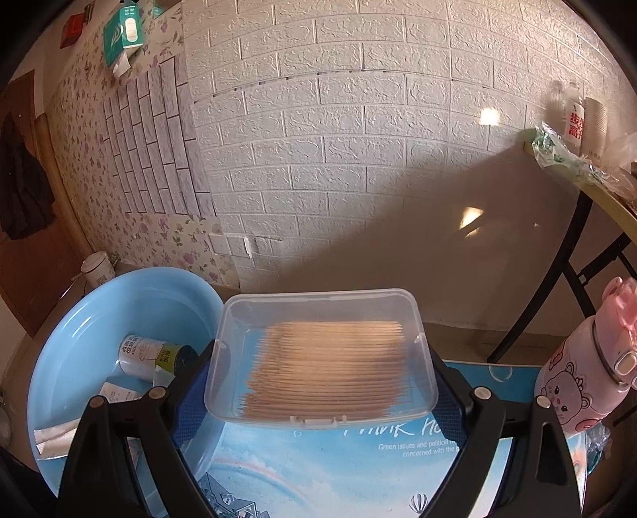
From where this photo was taken, how far away is the sky-print cloth @ (319, 470)? Tell me briefly. -> About 14.9 centimeters.
From where this photo was taken, how far away is the spot at (430, 381)? Tell me briefly. -> About 7.9 centimeters.
From where this photo was taken, how far away is the spot at (370, 439)? Tell me briefly. -> About 16.9 centimeters.
From where this photo was taken, how far away is the spot at (218, 107)? Tell me briefly. -> About 51.3 centimeters.
From where this photo was taken, how far away is the spot at (201, 119)? Tell me briefly. -> About 54.5 centimeters.
From where this photo was taken, how far away is the spot at (200, 326)? Tell me briefly. -> About 19.2 centimeters.
